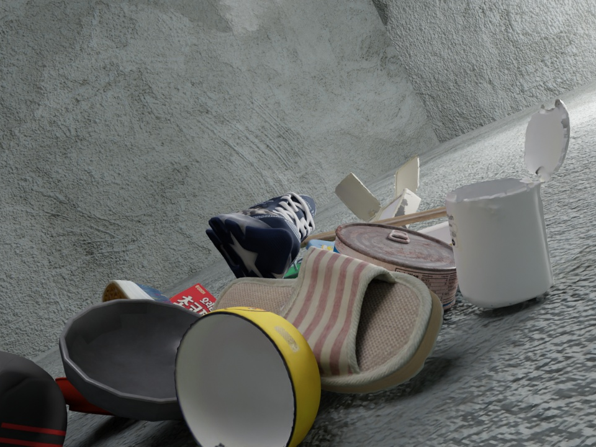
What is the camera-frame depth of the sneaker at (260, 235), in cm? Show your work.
Edges: (206, 229), (313, 229)
True size parallel to the image plane ≈ 13.0 cm
Size in the image = 313 - 206 = 107 px
Focal length ≈ 570 px
Distance from the camera = focal length · true size / size in the image = 570 · 13.0 / 107 = 69.3 cm
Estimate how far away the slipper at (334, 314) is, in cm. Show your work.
Edges: (215, 308), (442, 308)
True size parallel to the image plane ≈ 20.0 cm
Size in the image = 442 - 215 = 227 px
Distance from the camera = focal length · true size / size in the image = 570 · 20.0 / 227 = 50.2 cm
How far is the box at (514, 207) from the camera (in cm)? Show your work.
Edges: (543, 104), (519, 303)
True size parallel to the image plane ≈ 17.1 cm
Size in the image = √((543 - 519)² + (303 - 104)²) = 200 px
Distance from the camera = focal length · true size / size in the image = 570 · 17.1 / 200 = 48.7 cm
